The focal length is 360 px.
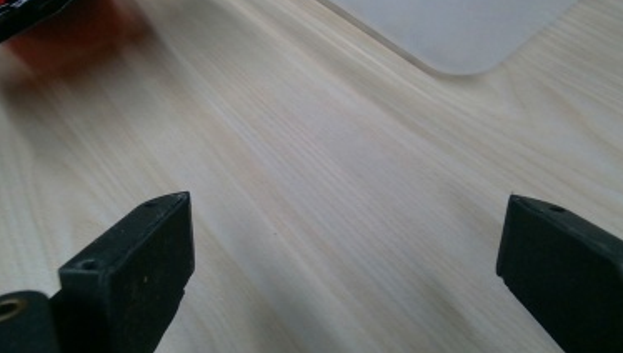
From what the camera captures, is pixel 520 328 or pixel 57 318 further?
pixel 520 328

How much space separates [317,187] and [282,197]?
1.4 cm

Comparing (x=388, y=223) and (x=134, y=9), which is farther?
(x=134, y=9)

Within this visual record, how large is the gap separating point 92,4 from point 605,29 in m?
0.278

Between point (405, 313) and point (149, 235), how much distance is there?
0.084m

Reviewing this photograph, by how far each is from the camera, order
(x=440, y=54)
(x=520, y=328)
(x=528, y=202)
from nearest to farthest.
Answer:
1. (x=528, y=202)
2. (x=520, y=328)
3. (x=440, y=54)

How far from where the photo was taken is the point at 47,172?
151mm

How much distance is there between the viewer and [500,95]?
0.161 meters

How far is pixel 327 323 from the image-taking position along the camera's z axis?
0.115m

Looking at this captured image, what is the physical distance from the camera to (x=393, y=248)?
127 mm

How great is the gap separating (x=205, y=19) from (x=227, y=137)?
0.084m

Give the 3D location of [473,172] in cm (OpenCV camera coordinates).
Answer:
(6.3, -0.2, 14.1)

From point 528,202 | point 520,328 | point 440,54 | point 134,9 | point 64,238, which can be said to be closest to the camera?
point 528,202

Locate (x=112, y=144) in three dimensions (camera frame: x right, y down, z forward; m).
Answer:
(-0.087, -0.014, 0.157)

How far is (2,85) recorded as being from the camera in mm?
180

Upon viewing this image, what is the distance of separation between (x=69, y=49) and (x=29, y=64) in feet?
0.068

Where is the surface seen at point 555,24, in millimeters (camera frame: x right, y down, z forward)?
(124, -77, 184)

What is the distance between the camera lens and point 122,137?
0.158 m

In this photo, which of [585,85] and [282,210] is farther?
[585,85]

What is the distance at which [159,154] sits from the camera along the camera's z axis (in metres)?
0.153

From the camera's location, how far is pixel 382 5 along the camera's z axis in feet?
0.532

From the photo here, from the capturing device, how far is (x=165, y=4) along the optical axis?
0.207 m

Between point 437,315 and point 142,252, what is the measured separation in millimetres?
91
